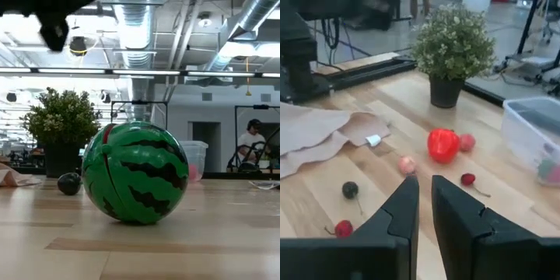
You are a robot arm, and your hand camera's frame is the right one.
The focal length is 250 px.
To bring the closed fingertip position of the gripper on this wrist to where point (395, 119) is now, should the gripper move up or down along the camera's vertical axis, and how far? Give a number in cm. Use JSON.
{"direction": "up", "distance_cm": 6.5}

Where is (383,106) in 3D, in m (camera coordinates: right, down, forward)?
(-0.089, -0.080, 0.606)

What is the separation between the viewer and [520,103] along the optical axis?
499 mm

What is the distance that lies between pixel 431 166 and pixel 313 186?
20.0cm

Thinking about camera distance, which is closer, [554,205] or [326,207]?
[326,207]

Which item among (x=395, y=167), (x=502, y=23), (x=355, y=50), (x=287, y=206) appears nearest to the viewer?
(x=287, y=206)

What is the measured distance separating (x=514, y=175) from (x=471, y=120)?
17.9cm

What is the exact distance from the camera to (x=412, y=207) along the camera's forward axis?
0.075 metres

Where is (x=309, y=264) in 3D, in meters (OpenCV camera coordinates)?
(-0.016, 0.018, 0.034)

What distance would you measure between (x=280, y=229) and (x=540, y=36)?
4869mm

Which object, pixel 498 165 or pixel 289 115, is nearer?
pixel 498 165

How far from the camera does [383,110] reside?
0.592m

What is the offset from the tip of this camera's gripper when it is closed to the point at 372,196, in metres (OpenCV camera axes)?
(-0.074, 0.067, 0.270)

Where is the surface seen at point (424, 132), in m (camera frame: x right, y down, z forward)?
(0.008, -0.017, 0.534)

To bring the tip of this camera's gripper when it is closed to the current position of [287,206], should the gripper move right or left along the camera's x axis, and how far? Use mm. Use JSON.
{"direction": "left", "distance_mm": 193}

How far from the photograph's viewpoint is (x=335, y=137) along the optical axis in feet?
1.525

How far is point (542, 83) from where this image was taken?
10.548 ft

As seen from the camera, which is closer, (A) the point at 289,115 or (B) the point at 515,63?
(A) the point at 289,115

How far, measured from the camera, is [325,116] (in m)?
0.528

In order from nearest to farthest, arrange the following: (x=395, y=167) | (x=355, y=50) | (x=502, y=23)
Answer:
(x=395, y=167) < (x=355, y=50) < (x=502, y=23)

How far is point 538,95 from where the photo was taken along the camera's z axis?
291.7cm

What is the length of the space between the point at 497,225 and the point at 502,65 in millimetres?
3763

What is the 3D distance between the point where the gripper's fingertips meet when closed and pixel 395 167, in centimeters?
33.1

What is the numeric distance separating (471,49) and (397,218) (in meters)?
0.488

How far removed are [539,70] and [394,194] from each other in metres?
3.753

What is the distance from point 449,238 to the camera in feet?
0.274

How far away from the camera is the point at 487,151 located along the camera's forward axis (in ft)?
1.631
